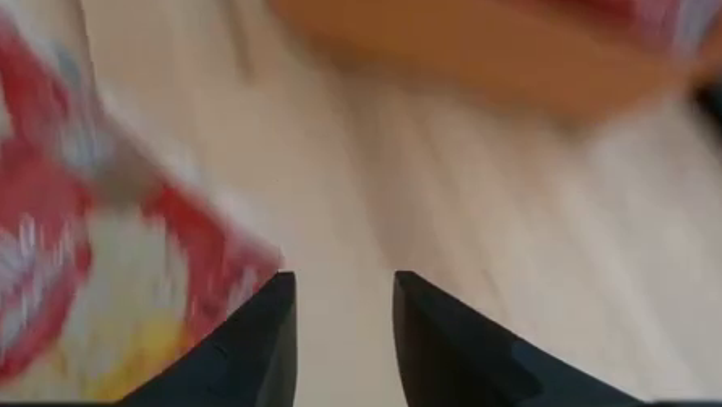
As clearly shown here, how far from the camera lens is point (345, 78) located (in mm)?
288

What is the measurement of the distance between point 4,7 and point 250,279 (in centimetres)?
17.8

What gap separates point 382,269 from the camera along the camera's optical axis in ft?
0.800

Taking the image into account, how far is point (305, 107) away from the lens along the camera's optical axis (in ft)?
0.882

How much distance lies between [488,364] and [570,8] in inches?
10.02

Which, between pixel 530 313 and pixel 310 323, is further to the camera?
pixel 530 313

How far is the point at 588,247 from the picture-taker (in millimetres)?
296

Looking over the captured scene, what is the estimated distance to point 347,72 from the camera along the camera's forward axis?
0.291 m

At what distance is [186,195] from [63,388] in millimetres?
90

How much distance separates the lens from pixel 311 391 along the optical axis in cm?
20.7

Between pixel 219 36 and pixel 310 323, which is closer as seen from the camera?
pixel 310 323

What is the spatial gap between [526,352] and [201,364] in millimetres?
43

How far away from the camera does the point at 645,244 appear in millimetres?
313

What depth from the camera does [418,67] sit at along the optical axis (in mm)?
303

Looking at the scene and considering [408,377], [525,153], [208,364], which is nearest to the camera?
[208,364]

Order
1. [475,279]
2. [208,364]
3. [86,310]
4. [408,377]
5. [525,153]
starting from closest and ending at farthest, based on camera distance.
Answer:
[208,364] → [408,377] → [86,310] → [475,279] → [525,153]

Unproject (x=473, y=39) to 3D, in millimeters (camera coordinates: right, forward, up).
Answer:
(57, 276, 84)

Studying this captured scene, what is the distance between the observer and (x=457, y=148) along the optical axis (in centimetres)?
29.4

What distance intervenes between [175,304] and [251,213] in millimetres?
54

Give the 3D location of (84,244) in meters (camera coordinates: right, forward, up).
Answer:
(-0.108, 0.194, -0.016)

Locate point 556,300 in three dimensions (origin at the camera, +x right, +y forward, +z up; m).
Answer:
(0.096, 0.272, -0.048)

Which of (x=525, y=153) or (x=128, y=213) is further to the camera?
(x=525, y=153)

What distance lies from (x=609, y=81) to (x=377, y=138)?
130 millimetres
